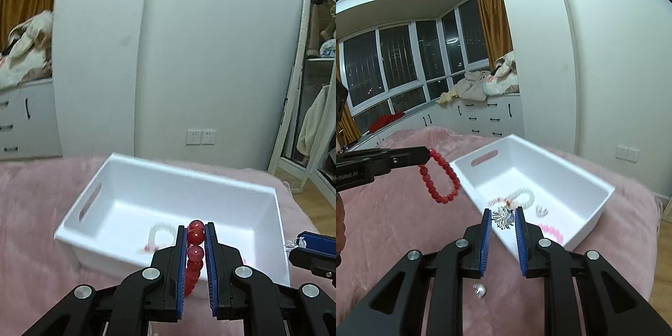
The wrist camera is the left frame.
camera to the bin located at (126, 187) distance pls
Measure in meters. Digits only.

0.39

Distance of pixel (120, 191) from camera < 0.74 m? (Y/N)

Y

